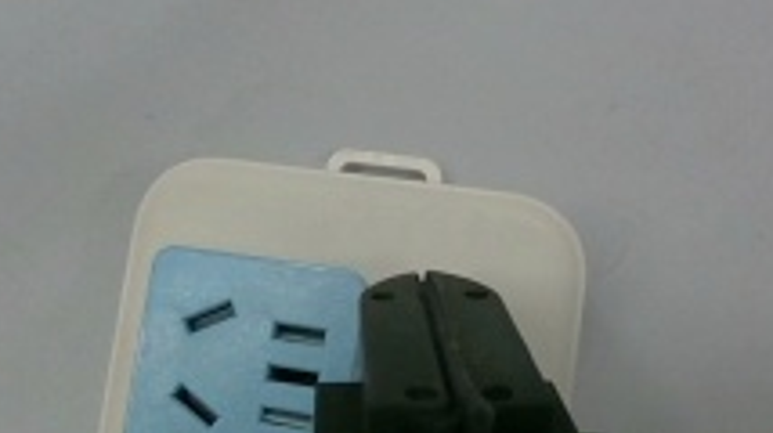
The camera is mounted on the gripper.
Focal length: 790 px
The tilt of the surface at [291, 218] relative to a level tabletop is 1 deg.
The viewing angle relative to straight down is 12 deg.
